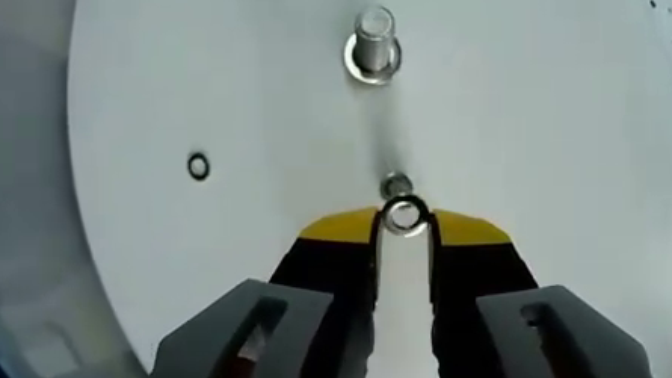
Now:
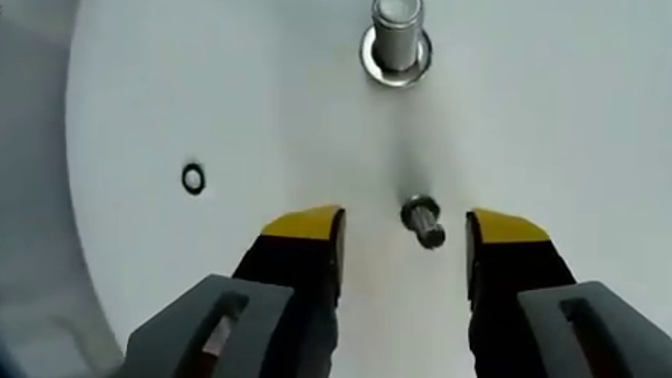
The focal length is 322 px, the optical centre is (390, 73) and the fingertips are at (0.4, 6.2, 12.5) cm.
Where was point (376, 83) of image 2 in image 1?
[355, 81]
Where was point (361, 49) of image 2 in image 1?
[343, 52]
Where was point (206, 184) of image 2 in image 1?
[210, 171]
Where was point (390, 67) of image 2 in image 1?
[367, 67]
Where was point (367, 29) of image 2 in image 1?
[348, 36]
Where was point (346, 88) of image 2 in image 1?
[330, 86]
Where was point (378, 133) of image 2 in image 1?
[357, 125]
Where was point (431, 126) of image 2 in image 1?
[403, 118]
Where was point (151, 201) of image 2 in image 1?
[157, 188]
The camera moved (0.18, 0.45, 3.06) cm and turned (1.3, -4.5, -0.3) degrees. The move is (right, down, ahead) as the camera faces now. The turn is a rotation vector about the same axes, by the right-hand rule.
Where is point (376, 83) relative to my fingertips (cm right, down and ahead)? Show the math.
Same point in image 1: (355, 81)
Lens distortion: small
With the camera's turn undone = (355, 81) rotated by (-1.3, 4.5, 0.3) degrees = (380, 88)
Parallax in y = 88 - 83 = 5 px, too small to triangulate
Depth: about 17.2 cm
Right of the camera = (x - centre x) * depth / focal length = (376 - 390) * 17.2 / 322 = -0.7 cm
Down from the camera = (y - centre y) * depth / focal length = (83 - 73) * 17.2 / 322 = 0.5 cm
Offset = (right, down, depth) - fingertips = (-0.7, 0.5, 17.2) - (0.4, 6.2, 12.5) = (-1.1, -5.7, 4.7) cm
Between the fingers? no
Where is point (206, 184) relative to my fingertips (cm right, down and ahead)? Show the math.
Same point in image 1: (210, 171)
Lens distortion: large, but it has little effect on this depth
With the camera's turn undone = (210, 171) rotated by (-1.3, 4.5, 0.3) degrees = (240, 174)
Parallax in x = 240 - 206 = 34 px
Pixels from centre = 240 - 390 = -150 px
Depth = (focal length * move right - pixels from centre * move ahead) / parallax = (322 * 0.18 - (-150) * 3.06) / 34 = (57.96 - (-459)) / 34 = 516.96 / 34 = 15.2 cm
Right of the camera: about -10.4 cm
Down from the camera: about 6.2 cm
Offset = (right, down, depth) - fingertips = (-10.4, 6.2, 15.2) - (0.4, 6.2, 12.5) = (-10.8, 0.0, 2.7) cm
Between the fingers? no
